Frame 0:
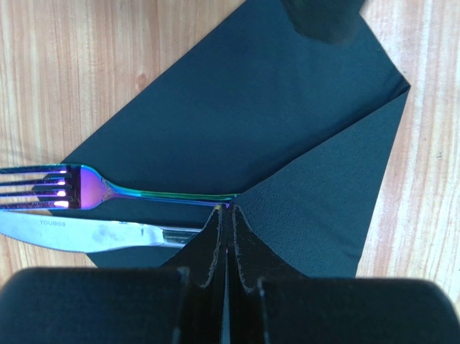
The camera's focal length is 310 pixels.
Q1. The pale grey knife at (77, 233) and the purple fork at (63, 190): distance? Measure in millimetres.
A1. 28 millimeters

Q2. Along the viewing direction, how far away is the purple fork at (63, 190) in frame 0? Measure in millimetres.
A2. 176 millimeters

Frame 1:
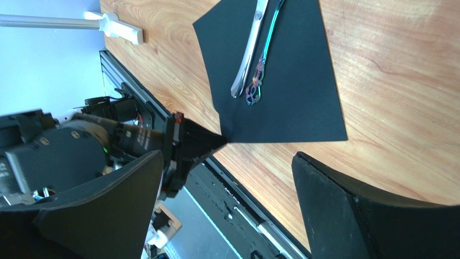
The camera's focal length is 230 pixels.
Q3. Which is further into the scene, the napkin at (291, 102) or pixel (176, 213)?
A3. Pixel (176, 213)

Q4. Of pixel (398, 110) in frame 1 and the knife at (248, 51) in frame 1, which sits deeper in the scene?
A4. The knife at (248, 51) in frame 1

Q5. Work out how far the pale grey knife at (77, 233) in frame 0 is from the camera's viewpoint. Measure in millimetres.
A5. 186 millimeters

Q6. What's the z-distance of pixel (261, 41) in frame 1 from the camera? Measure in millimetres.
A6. 277 millimeters

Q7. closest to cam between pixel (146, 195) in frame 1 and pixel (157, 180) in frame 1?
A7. Pixel (146, 195) in frame 1

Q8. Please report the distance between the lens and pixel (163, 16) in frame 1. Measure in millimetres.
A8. 429 millimeters

